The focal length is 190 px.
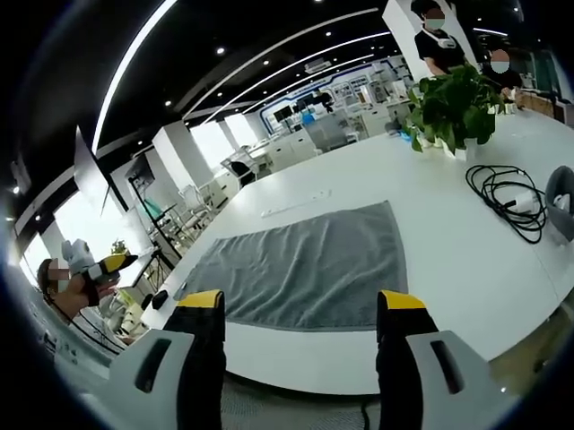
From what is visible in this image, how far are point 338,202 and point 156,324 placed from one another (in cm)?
76.5

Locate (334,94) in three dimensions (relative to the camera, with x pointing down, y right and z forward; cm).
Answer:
(-390.9, 126.6, 549.2)

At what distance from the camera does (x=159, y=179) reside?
407.3 centimetres

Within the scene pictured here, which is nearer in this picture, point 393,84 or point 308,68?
point 393,84

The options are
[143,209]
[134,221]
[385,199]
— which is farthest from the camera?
[143,209]

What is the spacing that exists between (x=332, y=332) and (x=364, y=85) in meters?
3.891

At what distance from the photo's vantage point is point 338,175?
0.774m

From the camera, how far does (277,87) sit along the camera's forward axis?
5.650 m

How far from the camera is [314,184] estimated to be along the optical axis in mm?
802

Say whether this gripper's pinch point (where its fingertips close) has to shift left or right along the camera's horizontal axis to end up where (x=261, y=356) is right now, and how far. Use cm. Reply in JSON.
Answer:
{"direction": "left", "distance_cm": 7.4}

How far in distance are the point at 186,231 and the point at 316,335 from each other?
10.967ft

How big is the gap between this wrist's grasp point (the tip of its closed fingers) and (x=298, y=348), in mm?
213

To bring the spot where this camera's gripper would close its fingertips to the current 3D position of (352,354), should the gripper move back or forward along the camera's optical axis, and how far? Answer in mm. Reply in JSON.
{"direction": "forward", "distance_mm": 80}

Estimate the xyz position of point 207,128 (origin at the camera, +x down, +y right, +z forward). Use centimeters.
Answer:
(-268.9, -293.5, 537.0)

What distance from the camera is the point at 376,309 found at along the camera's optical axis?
253 millimetres

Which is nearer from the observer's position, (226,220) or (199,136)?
(226,220)

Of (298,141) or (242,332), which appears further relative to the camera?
(298,141)

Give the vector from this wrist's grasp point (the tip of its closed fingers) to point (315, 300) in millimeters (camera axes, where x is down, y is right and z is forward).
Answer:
(114, 23, 197)

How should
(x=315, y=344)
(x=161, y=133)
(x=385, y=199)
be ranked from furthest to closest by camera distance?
(x=161, y=133) > (x=385, y=199) > (x=315, y=344)

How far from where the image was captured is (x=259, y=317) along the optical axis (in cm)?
34.0

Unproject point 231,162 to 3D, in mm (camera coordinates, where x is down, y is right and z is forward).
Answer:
(-732, -1000, 2757)

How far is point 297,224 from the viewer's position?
59.2 centimetres

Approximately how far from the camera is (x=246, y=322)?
1.113ft

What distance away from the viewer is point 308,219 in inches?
22.97

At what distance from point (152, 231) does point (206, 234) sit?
6.913ft

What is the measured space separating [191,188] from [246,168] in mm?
1311

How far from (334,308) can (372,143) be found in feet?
2.931
